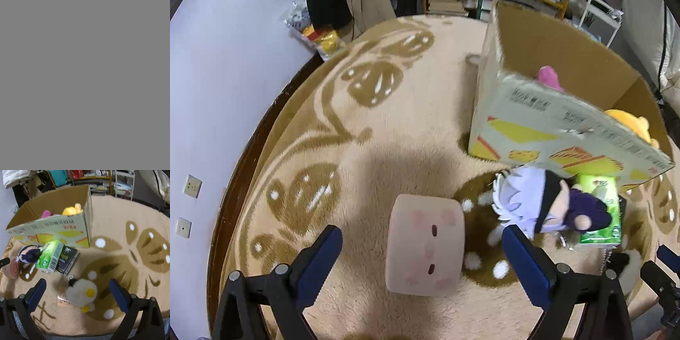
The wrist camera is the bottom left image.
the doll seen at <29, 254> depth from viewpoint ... 16.1 cm.
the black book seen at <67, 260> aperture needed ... 3.8 cm.
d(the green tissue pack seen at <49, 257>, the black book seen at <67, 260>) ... 4.0 cm.
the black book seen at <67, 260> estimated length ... 6.3 cm.
